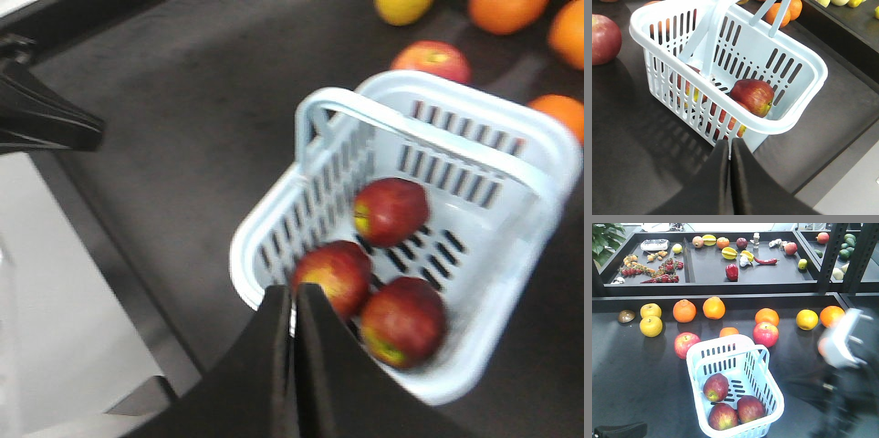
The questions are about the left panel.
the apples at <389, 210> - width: 7.7 cm
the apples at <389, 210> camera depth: 44.8 cm
